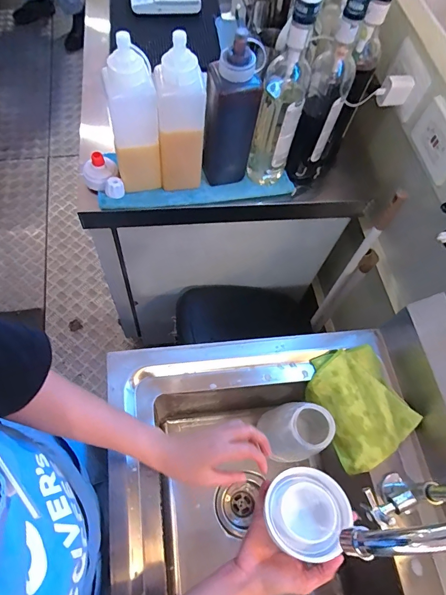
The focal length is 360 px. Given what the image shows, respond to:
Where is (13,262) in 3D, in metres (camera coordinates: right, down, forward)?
(-0.922, -0.144, 1.532)

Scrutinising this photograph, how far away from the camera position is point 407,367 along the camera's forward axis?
61.3 centimetres

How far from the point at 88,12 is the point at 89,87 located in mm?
487

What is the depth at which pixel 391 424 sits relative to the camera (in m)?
0.526

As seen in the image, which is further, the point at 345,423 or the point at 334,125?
the point at 334,125

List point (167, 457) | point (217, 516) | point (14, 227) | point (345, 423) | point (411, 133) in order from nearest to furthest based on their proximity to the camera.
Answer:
point (167, 457)
point (345, 423)
point (217, 516)
point (411, 133)
point (14, 227)

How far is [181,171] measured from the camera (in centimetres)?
71.4

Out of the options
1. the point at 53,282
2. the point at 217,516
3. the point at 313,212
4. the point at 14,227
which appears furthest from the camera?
the point at 14,227

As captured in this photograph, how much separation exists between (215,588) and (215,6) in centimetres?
129.6

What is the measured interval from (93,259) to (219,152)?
1079 mm

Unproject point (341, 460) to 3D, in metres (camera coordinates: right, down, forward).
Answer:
(0.177, 0.249, 0.524)

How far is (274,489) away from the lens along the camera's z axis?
0.420 m

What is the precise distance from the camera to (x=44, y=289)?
149.2 cm

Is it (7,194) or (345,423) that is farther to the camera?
(7,194)

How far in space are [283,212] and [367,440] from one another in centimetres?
47.8

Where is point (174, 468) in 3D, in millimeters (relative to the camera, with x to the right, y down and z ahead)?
(-56, 197, 383)

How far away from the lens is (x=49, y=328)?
138.8 cm

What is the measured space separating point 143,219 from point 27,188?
1358mm

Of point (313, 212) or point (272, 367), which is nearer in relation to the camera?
point (272, 367)

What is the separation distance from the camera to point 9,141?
6.183ft

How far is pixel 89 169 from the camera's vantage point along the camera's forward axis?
70.0cm

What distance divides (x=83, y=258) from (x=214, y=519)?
1293 millimetres

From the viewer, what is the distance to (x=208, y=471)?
1.264ft
